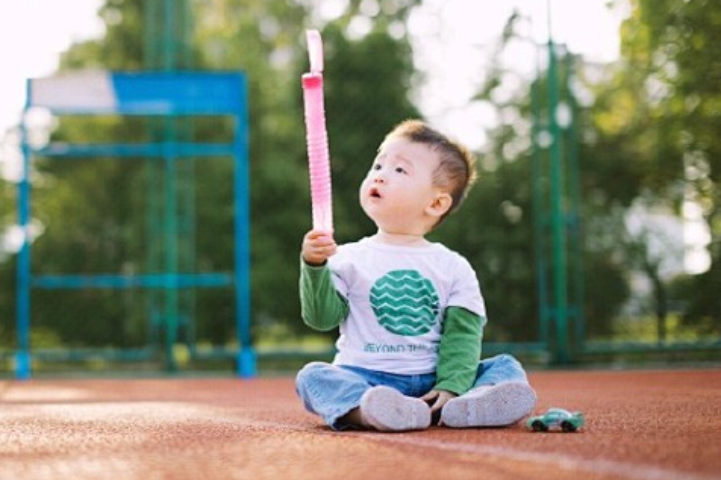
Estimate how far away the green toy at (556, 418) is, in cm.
257.9
